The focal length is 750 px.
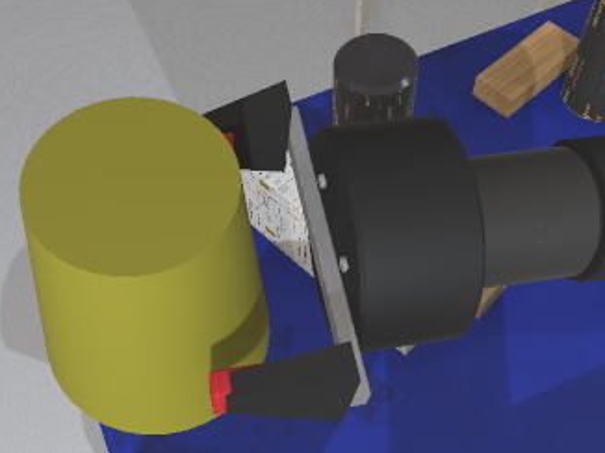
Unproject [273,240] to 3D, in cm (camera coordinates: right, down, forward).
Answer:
(-2.5, 1.2, 64.0)

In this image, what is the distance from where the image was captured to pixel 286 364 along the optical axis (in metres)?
0.228

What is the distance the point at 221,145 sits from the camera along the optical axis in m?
0.225

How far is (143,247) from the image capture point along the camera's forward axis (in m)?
0.204

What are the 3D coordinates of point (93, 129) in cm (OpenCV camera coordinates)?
(-6.2, -2.9, 22.4)

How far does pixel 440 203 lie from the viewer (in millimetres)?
235

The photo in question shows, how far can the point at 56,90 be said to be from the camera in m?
2.034

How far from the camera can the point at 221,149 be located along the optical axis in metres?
0.224

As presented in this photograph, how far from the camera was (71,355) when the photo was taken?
24.4cm

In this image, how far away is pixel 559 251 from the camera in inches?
10.35
